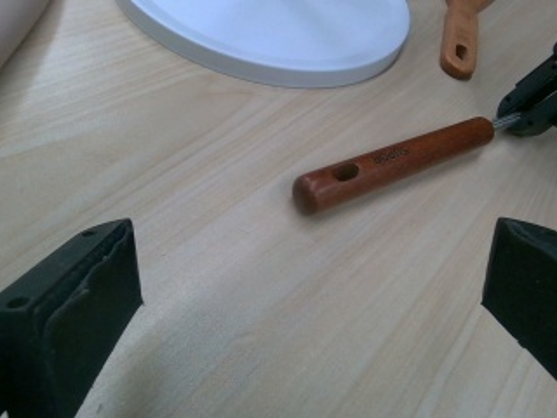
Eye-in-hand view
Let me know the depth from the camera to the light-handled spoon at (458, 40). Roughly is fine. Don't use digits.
Twenty-seven centimetres.
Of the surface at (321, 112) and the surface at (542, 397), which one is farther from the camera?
The surface at (321, 112).
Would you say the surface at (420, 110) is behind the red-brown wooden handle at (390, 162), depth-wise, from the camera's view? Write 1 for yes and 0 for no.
1
